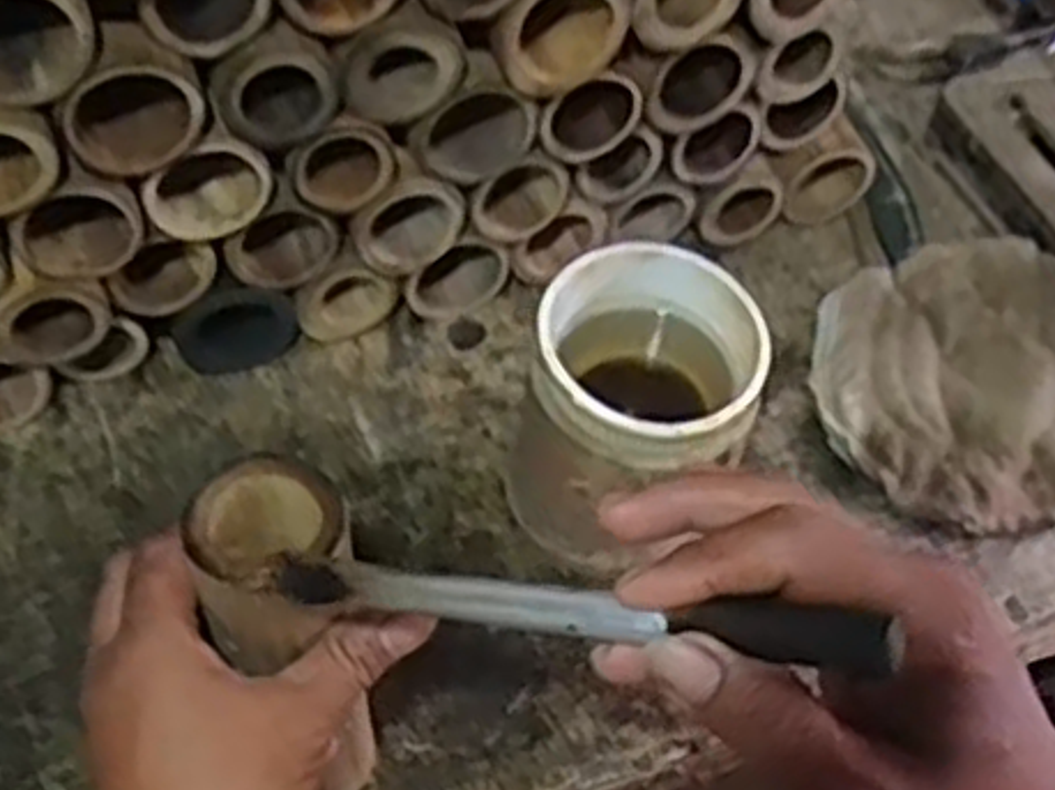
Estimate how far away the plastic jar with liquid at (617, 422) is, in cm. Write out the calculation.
Edge pixels: (609, 245), (609, 578)
Physical span parallel to the image plane ~ 14.6 cm
Apparent span = 578 - 245 = 333 px
Focal length ~ 1360 px
Distance = focal length * physical span / apparent span = 1360 * 14.6 / 333 = 59.6 cm
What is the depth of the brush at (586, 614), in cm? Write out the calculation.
Edge pixels: (281, 568), (899, 649)
Physical span parallel to the image plane ~ 16.5 cm
Apparent span = sqrt((899 - 281)**2 + (649 - 568)**2) = 623 px
Distance = focal length * physical span / apparent span = 1360 * 16.5 / 623 = 36.0 cm
